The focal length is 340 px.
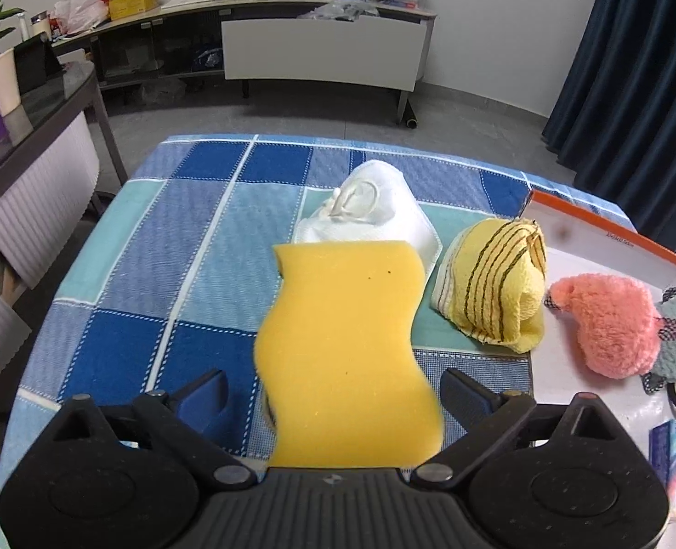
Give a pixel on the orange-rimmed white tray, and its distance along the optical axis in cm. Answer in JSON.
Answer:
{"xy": [612, 234], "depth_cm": 22.9}

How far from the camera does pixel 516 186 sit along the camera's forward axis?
31.5 cm

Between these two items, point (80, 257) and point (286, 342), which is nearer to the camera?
point (286, 342)

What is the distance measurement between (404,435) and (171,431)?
8.3 centimetres

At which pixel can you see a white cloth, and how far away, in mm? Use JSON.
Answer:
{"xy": [372, 214], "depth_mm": 195}

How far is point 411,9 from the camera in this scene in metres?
0.868

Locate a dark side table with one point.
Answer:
[23, 131]

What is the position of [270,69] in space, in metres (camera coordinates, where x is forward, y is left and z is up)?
(0.923, 0.208, 0.644)

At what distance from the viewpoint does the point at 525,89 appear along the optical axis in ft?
4.205

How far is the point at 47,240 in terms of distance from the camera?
36.6 cm

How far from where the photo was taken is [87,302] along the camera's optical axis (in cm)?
18.9

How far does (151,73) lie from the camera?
1.031m

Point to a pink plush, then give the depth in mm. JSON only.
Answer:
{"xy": [612, 325], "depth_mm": 151}

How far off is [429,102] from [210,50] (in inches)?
36.94

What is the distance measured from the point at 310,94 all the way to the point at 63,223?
1.127 m

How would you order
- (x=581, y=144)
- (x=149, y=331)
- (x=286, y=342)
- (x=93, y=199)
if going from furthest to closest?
1. (x=581, y=144)
2. (x=93, y=199)
3. (x=149, y=331)
4. (x=286, y=342)

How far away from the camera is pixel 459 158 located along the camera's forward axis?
0.334m

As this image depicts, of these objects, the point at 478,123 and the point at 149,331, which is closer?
the point at 149,331

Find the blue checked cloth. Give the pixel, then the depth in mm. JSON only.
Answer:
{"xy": [166, 255], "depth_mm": 220}

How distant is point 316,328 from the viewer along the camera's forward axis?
137 millimetres

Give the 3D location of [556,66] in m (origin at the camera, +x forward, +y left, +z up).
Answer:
(1.134, -1.006, 0.984)

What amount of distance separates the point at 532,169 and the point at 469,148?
27.3cm

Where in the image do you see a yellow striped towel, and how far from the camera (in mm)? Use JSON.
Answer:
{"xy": [497, 287], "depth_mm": 167}
